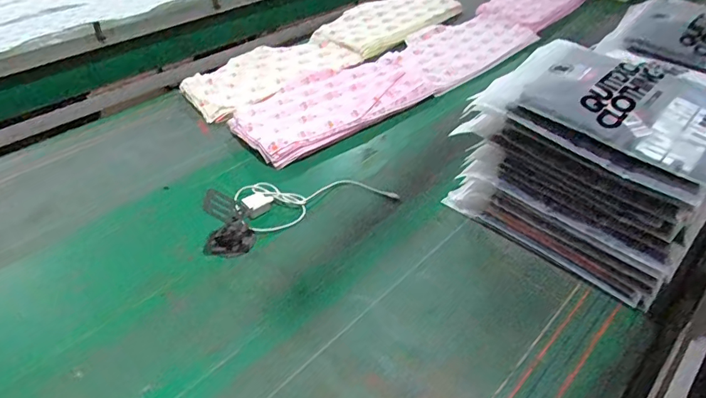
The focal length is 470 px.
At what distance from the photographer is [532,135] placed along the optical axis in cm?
70.7

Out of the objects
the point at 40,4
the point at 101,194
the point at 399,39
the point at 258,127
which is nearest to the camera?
the point at 101,194

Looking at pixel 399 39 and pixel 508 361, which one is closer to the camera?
pixel 508 361

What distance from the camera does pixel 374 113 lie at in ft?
3.660

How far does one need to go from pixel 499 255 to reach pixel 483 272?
45 mm

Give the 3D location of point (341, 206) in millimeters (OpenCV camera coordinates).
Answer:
(-23, 14, 924)

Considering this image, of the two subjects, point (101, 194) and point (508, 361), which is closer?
point (508, 361)

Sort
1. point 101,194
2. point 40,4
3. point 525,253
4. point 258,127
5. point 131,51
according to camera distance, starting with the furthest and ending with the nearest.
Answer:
point 40,4 > point 131,51 > point 258,127 > point 101,194 > point 525,253

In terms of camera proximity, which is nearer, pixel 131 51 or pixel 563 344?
pixel 563 344

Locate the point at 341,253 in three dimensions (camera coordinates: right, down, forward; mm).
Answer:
(-21, 101, 864)

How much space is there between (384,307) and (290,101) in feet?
2.030

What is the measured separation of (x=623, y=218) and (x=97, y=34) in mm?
1704

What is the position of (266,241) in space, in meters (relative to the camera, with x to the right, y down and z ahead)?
(-0.155, 0.076, 0.847)

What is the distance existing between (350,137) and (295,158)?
0.483ft

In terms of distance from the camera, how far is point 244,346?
27.62 inches

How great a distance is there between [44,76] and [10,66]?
97 mm

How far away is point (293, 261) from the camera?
828 mm

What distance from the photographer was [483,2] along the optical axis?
5.123ft

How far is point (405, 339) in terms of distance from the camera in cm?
68.6

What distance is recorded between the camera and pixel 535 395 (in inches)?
25.98

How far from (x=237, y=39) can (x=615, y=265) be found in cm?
161.9

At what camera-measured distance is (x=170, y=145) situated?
1.022 metres

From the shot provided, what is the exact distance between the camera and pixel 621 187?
65.9cm
